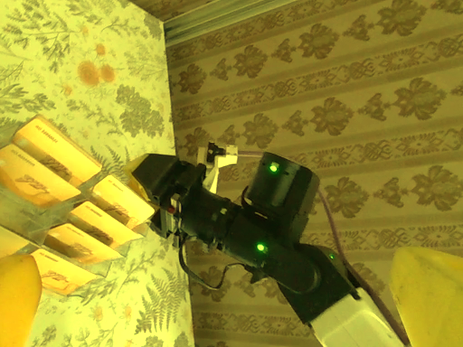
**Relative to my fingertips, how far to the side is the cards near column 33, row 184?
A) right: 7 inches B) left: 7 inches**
B)

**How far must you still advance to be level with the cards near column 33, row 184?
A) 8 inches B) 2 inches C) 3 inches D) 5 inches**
A)

